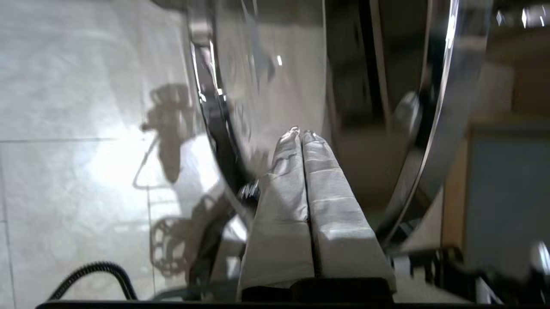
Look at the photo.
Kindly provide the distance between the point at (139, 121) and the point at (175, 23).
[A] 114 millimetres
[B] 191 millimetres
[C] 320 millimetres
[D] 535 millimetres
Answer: C
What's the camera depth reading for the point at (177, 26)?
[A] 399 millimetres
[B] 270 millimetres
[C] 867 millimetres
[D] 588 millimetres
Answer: C
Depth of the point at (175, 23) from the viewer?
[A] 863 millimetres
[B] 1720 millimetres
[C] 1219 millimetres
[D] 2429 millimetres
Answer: A
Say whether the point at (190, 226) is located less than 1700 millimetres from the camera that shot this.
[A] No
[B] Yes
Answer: B
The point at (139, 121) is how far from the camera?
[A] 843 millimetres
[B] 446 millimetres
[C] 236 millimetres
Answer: A
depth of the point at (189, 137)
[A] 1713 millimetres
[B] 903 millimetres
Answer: B
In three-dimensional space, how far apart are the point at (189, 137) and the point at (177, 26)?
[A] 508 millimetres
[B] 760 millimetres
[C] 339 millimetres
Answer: C
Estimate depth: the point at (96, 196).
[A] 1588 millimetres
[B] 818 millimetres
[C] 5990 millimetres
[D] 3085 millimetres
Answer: B
